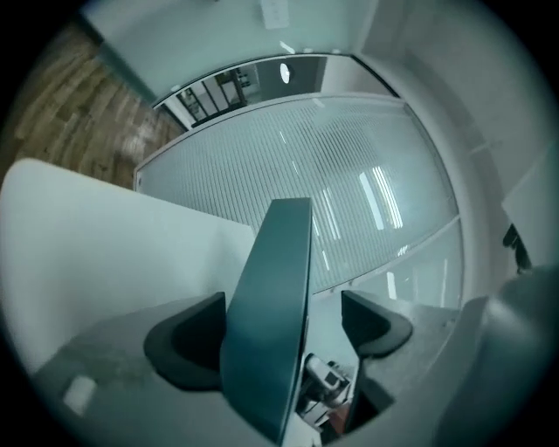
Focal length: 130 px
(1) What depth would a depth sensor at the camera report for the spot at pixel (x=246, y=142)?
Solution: ~0.632 meters
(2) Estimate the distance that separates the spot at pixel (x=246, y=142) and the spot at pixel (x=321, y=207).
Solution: ~0.525 meters
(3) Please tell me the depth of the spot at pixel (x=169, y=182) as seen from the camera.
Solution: ~0.621 meters
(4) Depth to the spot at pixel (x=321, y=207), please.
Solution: ~0.609 meters
